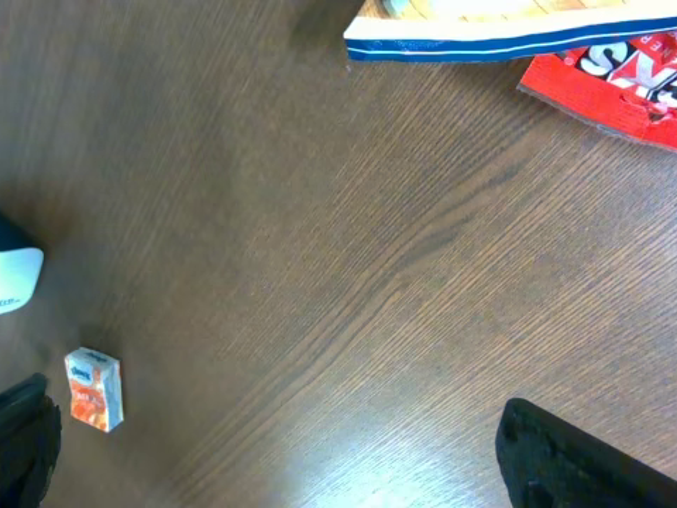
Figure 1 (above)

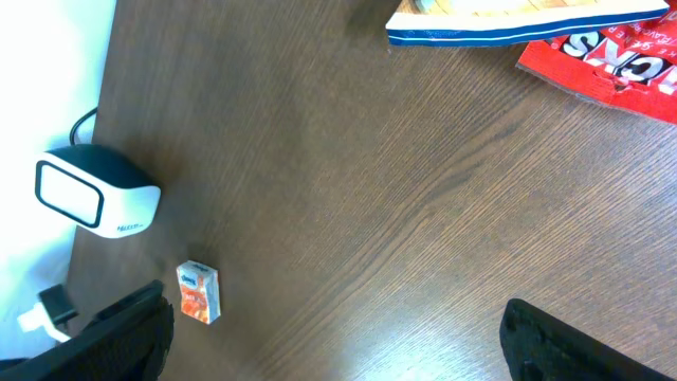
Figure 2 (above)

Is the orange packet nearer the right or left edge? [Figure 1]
left
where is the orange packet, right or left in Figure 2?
left
